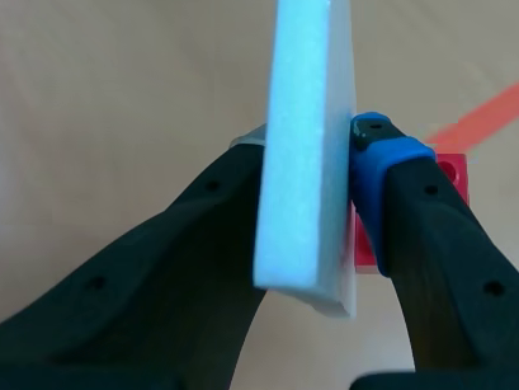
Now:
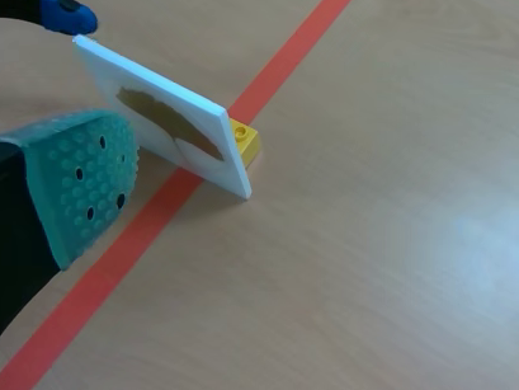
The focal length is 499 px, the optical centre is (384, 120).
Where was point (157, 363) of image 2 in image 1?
out of view
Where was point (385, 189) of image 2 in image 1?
out of view
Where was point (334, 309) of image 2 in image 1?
out of view
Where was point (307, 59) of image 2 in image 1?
hidden
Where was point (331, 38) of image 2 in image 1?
hidden
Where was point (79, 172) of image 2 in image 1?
on the gripper
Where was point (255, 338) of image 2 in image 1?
out of view
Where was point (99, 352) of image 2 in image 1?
out of view
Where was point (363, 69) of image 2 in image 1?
hidden
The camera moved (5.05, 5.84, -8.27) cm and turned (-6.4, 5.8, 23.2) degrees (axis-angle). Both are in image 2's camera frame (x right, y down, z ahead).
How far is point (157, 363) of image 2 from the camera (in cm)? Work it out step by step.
Match in image 1: out of view, so can't triangulate
Depth by eye ≈ 26.9 cm
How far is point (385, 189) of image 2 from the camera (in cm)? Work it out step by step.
Match in image 1: out of view, so can't triangulate
Depth by eye ≈ 32.9 cm
